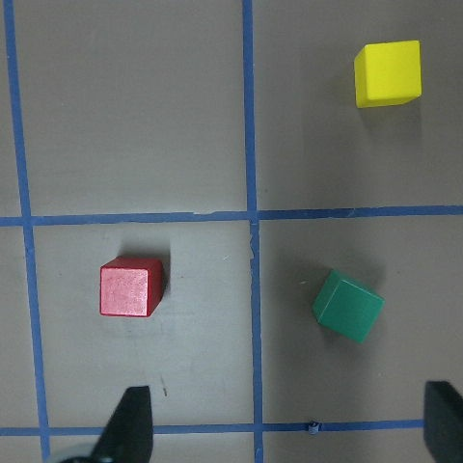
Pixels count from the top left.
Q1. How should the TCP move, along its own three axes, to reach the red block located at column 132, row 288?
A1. left 127 millimeters, then down 26 millimeters, then forward 267 millimeters

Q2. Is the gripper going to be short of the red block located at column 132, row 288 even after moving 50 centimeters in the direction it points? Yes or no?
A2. no

